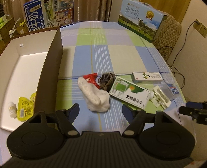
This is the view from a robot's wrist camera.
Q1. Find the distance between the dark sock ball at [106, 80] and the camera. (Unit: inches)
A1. Approximately 10.5in

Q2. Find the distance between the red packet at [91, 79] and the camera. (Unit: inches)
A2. Approximately 11.5in

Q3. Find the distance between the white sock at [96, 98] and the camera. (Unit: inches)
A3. Approximately 7.9in

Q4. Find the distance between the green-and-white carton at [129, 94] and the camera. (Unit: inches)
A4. Approximately 10.1in

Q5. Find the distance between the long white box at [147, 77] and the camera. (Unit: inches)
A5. Approximately 12.4in

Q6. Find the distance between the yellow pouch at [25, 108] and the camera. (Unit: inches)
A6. Approximately 8.4in

